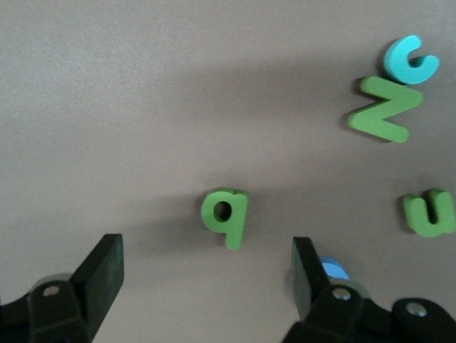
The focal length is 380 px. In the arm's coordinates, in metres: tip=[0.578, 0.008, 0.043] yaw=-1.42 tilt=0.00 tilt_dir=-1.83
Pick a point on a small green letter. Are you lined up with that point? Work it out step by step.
Small green letter: at (228, 222)
Going straight down, the gripper lands at: (211, 227)
Error right in the picture ≈ 0.009 m
Error up in the picture ≈ 0.003 m
Picture right, in the arm's axes = (cos(yaw), sin(yaw)) = (cos(-1.42), sin(-1.42)) = (0.150, -0.989)
Picture up, in the arm's axes = (-sin(yaw), cos(yaw)) = (0.989, 0.150)
Move = error right × picture right + error up × picture up = 0.009 × (0.150, -0.989) + 0.003 × (0.989, 0.150) = (0.004, -0.008) m
Goal = tip + move = (0.578, 0.008) + (0.004, -0.008) = (0.582, 0.000) m
Distance to move = √(0.004² + (-0.008)²) = 0.009 m
Lined up (within 0.02 m)? 0.009 < 0.02, so yes
